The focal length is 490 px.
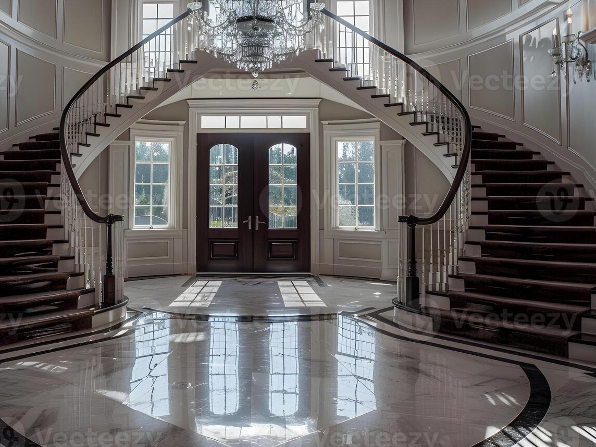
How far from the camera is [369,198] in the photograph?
8.12 metres

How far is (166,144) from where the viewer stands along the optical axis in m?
8.12

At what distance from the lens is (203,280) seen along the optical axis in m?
7.54

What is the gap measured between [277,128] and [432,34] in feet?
9.26

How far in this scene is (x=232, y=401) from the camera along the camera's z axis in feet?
8.91

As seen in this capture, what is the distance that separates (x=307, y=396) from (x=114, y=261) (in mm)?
2800

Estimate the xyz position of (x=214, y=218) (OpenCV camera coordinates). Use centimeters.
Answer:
(-144, -9, 823)

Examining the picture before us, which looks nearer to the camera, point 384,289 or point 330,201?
point 384,289

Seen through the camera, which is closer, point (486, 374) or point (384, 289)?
point (486, 374)

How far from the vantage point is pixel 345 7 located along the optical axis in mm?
8404

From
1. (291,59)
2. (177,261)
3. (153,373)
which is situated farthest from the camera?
(177,261)

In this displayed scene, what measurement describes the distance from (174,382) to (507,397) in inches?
77.5

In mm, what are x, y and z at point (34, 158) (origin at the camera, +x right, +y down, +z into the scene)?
(-3277, -806, 5745)

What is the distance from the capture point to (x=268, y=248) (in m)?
8.28

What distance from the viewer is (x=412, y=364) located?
3536mm

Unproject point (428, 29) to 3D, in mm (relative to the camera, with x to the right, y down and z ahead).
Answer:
(2022, -3035, 7816)

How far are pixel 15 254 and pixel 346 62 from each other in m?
4.78

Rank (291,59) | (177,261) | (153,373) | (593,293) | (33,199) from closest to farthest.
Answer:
(153,373), (593,293), (33,199), (291,59), (177,261)

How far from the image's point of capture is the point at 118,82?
7.05 meters

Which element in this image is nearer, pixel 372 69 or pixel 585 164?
pixel 585 164

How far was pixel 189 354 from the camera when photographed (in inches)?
141

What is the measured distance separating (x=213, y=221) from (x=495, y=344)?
5.21 metres

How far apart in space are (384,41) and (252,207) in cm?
345
